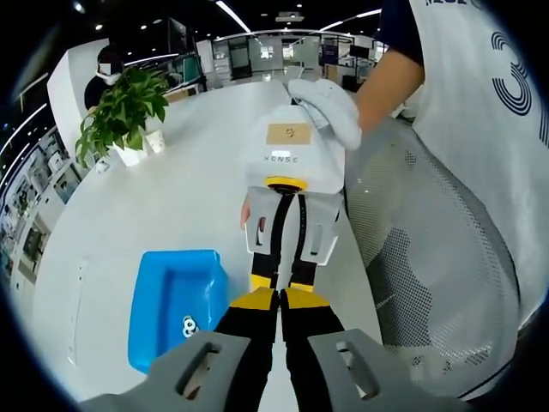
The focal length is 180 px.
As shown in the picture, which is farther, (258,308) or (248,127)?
(248,127)

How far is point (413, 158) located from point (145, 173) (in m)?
0.650

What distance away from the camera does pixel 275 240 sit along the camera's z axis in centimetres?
16.1

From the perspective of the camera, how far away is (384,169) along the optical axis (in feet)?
0.835

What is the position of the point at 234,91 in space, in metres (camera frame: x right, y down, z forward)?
(-0.319, -0.852, 1.112)

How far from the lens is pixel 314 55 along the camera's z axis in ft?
13.204

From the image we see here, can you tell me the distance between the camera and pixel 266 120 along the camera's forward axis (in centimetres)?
10.3

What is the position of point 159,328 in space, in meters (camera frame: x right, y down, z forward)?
(-0.164, 0.167, 0.168)

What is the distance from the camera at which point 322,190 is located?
11.5 cm

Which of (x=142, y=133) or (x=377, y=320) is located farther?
(x=142, y=133)

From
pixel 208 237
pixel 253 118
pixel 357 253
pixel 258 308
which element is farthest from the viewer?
pixel 253 118

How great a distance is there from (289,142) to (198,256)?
0.175 meters

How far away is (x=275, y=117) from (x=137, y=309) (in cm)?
25.9

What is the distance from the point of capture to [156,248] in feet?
0.869

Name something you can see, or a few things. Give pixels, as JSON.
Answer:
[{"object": "mesh chair", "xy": [430, 275]}]

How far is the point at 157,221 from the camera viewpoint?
306mm

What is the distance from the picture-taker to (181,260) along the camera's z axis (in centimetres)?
20.9

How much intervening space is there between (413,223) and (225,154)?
1.439 feet
